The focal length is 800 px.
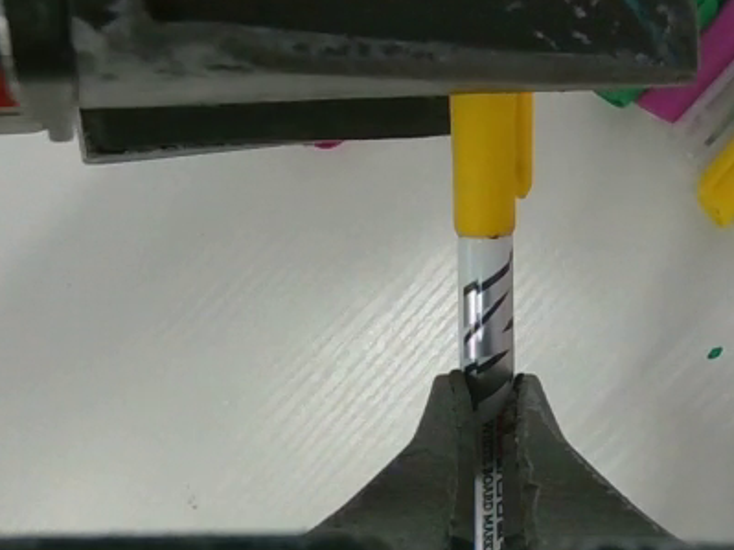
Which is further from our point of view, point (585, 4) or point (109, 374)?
point (109, 374)

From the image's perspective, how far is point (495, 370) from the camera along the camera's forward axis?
0.140 metres

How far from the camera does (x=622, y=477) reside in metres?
0.203

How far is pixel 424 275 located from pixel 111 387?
0.372ft

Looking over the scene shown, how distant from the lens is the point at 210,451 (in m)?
0.256

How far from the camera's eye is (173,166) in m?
0.266

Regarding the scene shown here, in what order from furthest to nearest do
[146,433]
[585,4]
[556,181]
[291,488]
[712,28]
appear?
[146,433], [291,488], [556,181], [712,28], [585,4]

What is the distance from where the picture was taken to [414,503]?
86 mm

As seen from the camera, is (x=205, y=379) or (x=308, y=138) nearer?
(x=308, y=138)

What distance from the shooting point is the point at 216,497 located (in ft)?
0.836

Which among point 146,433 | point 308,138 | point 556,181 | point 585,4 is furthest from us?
point 146,433

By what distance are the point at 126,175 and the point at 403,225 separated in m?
0.098

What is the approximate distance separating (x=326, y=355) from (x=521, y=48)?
0.516 ft

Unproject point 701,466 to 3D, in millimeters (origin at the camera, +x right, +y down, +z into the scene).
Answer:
(87, 50, 194)

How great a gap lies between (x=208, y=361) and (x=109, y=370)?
3.7cm

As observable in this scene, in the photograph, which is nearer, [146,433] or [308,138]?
[308,138]

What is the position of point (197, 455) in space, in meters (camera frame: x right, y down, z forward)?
(-0.051, 0.056, 0.258)

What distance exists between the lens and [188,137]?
155 mm

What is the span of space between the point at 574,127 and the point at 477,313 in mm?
95

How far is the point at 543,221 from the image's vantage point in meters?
0.215

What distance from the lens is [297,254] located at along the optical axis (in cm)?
24.7

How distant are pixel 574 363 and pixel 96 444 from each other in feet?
0.525

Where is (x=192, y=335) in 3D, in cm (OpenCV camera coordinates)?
(-5.3, 1.9, 26.1)
